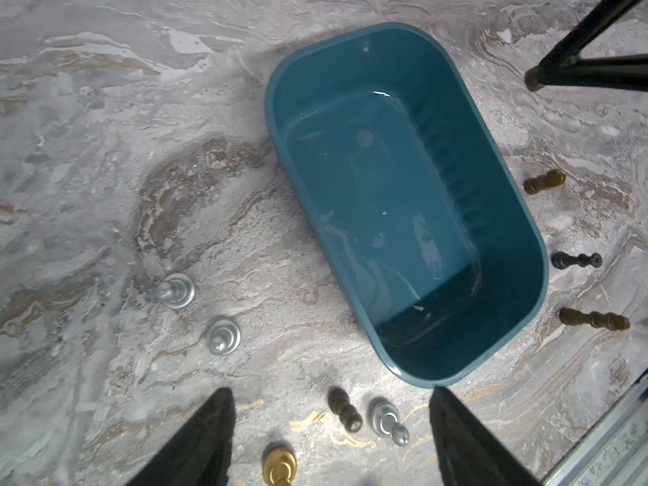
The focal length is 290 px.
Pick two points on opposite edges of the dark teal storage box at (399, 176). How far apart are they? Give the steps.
Real size: about 23.9 cm
Edges: (331, 38), (488, 356)
Size in the image = sqrt((488 - 331)^2 + (356 - 38)^2) = 355 px
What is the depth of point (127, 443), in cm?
19.7
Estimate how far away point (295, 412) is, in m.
0.226
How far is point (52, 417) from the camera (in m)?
0.189
